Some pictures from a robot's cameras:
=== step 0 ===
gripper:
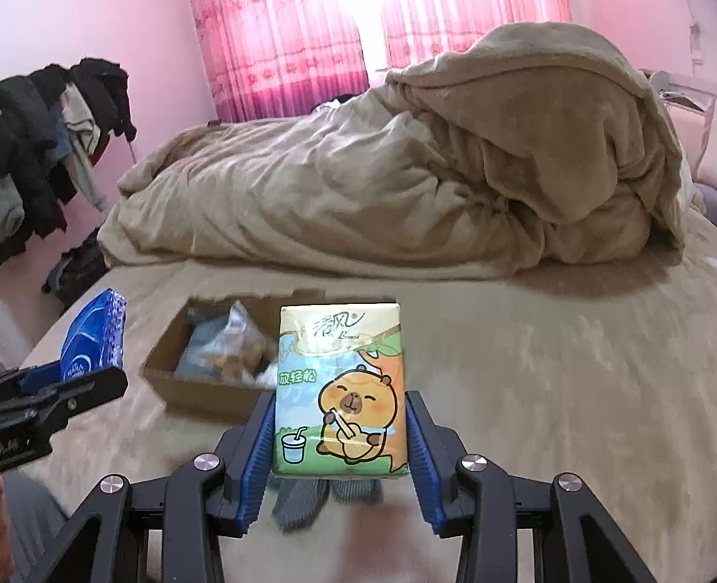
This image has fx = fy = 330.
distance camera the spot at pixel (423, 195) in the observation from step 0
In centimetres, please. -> 44
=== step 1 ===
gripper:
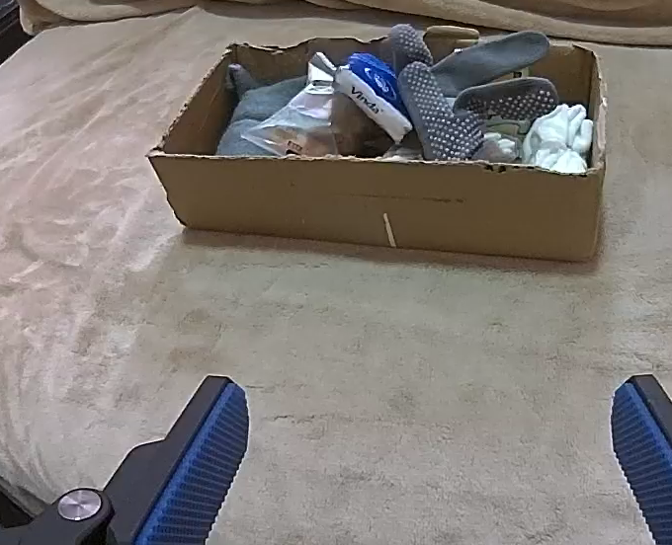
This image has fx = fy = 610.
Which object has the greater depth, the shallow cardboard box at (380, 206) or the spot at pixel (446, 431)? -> shallow cardboard box at (380, 206)
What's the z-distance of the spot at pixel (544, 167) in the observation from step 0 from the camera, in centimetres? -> 35
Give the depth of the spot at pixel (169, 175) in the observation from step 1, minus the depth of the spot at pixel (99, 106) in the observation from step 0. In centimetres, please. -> -77
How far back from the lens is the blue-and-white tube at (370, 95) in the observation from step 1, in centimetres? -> 33
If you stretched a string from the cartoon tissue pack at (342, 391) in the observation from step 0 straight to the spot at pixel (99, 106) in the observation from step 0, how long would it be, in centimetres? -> 193
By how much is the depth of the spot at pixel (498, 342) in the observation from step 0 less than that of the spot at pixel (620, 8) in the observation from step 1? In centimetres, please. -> 9
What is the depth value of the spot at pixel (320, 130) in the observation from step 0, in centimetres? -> 64
